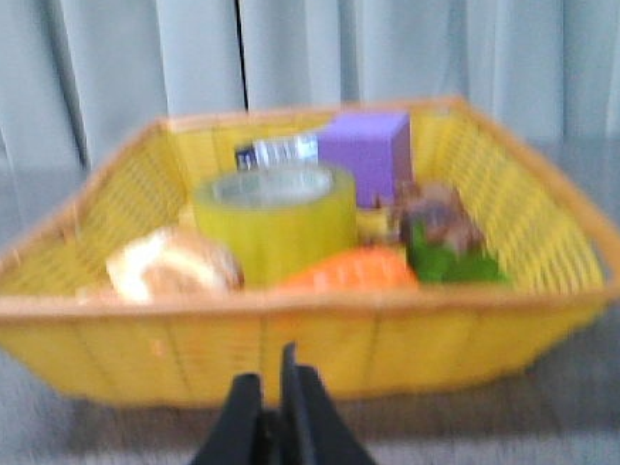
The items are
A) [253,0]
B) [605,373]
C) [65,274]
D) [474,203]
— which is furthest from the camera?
[253,0]

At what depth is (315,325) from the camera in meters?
0.278

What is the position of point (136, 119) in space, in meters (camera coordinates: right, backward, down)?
(-0.196, -0.779, -0.128)

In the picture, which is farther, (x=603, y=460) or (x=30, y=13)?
(x=30, y=13)

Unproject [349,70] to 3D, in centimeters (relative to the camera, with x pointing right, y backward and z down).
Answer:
(4.2, -75.2, -17.4)

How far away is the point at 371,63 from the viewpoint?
0.730m

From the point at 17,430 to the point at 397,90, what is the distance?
1.769 ft

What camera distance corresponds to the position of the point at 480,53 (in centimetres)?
73.8

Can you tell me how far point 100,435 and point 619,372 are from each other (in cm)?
24.6

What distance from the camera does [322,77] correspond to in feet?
2.444

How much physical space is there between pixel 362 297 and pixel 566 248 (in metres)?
0.123

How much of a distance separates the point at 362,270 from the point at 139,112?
1.638ft

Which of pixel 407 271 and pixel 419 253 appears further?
pixel 419 253

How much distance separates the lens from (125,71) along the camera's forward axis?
759 millimetres

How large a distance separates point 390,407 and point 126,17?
0.567 meters

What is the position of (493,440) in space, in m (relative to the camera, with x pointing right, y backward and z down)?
(0.077, -0.302, 0.088)

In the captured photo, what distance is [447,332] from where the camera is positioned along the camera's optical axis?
0.942 feet

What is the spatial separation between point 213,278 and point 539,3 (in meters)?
0.506

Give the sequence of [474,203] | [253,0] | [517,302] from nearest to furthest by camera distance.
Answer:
[517,302] < [474,203] < [253,0]

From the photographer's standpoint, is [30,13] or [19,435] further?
[30,13]

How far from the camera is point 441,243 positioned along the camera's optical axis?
432mm

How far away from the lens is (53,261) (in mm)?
371

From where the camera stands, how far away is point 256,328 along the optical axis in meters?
0.276
